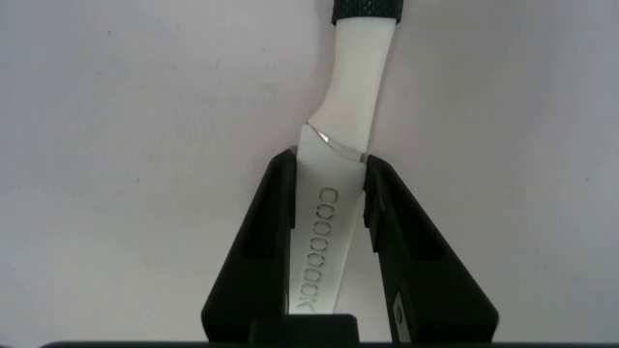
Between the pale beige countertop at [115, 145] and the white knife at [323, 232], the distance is 3.3 inches.
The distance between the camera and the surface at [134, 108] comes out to 4.3 inches.
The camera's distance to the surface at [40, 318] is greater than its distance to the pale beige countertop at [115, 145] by 0.9 inches.
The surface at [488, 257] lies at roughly 5.1 inches from the camera.
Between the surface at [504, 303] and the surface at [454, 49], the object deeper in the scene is the surface at [504, 303].
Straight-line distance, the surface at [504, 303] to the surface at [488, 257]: 1.0 inches.
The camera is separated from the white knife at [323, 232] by 4.9 inches.
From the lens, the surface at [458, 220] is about 4.9 inches away.
